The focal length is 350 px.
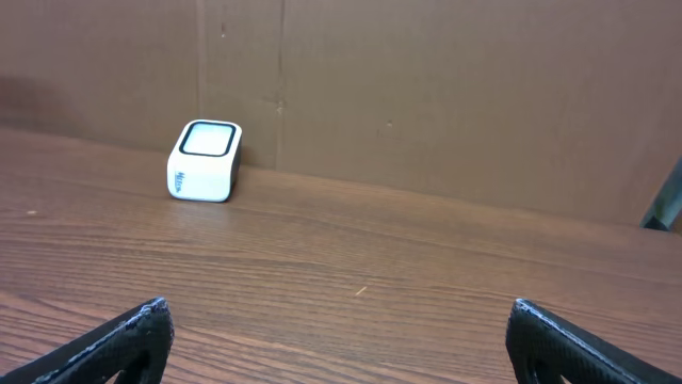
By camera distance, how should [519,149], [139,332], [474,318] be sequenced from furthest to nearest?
[519,149] > [474,318] > [139,332]

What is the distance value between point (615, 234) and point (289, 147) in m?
0.58

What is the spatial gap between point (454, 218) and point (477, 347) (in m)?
0.26

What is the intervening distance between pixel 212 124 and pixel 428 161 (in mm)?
371

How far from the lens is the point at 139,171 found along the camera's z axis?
1.881 feet

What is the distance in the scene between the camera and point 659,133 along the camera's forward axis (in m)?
0.55

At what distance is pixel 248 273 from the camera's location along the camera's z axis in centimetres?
37.9

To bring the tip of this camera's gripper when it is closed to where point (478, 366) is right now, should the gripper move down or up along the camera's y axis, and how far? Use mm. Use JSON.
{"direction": "down", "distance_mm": 122}

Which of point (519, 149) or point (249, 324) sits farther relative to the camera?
point (519, 149)

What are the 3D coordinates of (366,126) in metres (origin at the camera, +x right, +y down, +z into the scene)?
(0.049, -0.111, 0.600)

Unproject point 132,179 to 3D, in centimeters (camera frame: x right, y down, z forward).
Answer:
(-32.4, -1.7, 54.3)

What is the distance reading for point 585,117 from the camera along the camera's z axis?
552 mm

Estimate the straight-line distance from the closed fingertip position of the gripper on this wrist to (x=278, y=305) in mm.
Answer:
268

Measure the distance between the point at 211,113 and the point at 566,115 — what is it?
23.72 inches

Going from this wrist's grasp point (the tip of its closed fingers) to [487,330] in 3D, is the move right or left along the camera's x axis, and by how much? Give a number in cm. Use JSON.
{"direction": "right", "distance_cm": 15.1}

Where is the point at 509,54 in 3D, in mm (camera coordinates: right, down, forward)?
(264, -208, 527)

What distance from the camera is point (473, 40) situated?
0.53 m

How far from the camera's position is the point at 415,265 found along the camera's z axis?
1.417 feet

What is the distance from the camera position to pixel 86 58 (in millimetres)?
610

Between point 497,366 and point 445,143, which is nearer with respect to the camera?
point 497,366

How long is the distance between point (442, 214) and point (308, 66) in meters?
0.33

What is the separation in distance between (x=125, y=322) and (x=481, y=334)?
0.35 metres

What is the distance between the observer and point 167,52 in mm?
589

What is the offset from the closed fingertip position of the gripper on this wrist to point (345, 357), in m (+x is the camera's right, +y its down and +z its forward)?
(0.007, 0.110, 0.203)

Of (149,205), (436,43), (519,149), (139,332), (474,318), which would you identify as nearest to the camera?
(139,332)

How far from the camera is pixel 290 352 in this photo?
0.30 metres

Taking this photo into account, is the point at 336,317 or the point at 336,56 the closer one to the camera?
the point at 336,317
